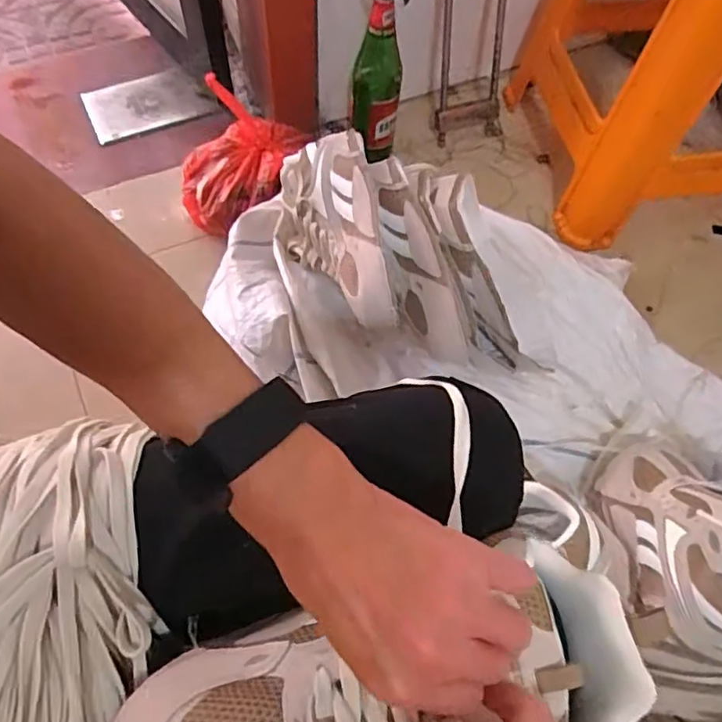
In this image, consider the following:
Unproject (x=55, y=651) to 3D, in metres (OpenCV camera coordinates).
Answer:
(-0.152, 0.146, 0.303)

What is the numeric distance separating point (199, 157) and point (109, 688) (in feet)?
2.344

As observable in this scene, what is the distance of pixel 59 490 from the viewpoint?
0.326m

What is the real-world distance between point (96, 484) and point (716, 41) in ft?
2.424

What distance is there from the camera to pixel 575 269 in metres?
0.730

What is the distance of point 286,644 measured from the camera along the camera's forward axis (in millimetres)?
311

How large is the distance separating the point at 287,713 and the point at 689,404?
0.675 metres

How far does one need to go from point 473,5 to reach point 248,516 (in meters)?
0.973

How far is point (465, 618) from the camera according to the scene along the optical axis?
0.783 ft

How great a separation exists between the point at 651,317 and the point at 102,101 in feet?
2.909

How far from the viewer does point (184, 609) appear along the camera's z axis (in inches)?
13.04

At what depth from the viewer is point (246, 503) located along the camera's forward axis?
0.240 m

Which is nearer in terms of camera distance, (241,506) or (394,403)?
(241,506)

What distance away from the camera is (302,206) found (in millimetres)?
653

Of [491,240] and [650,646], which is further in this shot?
[491,240]

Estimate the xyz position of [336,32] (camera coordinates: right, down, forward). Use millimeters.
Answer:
(-42, -588, 1067)

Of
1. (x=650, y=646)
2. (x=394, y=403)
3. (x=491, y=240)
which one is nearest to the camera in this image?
(x=394, y=403)

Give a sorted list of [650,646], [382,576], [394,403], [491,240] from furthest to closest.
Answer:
[491,240], [650,646], [394,403], [382,576]

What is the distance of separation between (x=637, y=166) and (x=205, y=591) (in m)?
0.728

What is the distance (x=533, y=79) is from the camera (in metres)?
1.002

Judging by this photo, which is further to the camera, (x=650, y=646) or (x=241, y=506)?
(x=650, y=646)

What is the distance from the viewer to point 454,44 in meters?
0.987

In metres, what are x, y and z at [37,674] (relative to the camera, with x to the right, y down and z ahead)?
(-0.158, 0.154, 0.296)
